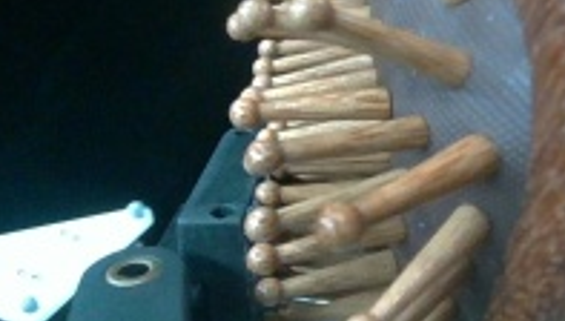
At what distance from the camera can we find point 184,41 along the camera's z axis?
1.17 meters

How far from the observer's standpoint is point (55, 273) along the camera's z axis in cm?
25.5

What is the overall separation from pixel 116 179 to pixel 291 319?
111.4 cm

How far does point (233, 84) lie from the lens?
1227 millimetres

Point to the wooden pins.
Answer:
(342, 136)

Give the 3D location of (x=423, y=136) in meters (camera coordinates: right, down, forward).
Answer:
(0.020, -0.003, 0.086)

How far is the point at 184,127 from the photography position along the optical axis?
1.20 m

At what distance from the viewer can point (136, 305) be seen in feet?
0.25

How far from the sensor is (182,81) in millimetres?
1183

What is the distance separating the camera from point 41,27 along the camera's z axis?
105.5 centimetres

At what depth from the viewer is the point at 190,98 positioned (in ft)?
3.92

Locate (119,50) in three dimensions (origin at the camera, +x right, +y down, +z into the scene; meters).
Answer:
(-0.283, -0.195, 1.122)

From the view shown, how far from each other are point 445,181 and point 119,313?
0.133ft

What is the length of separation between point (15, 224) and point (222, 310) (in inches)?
43.58
